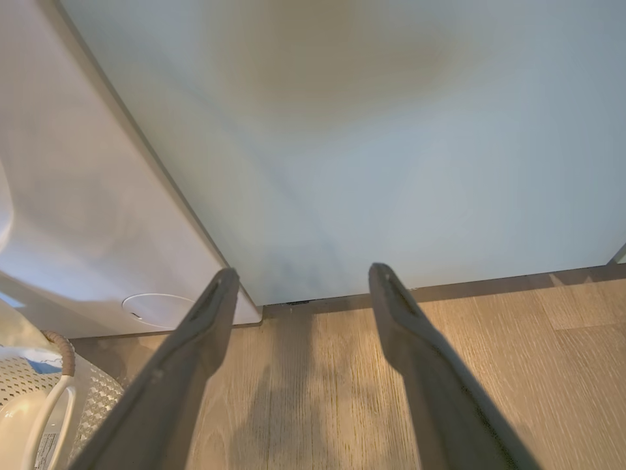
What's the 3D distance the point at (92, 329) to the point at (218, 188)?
approximately 364 millimeters
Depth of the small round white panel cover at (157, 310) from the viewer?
approximately 405 millimeters
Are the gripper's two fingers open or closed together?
The two fingers are open, with a clear gap between them.
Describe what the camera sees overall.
Two dark gripper fingers point toward a plain, pale bluish panel that stands on a wood-look floor. A white appliance-like unit with a round cover near its base is on the left, and part of a light-colored basket with holes shows in the lower left corner.
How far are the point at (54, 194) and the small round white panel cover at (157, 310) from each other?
approximately 209 millimeters
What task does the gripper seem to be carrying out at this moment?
No clear task can be made out, as the gripper is empty and simply faces a blank panel near the floor.
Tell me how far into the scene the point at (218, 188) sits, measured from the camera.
approximately 246 millimeters
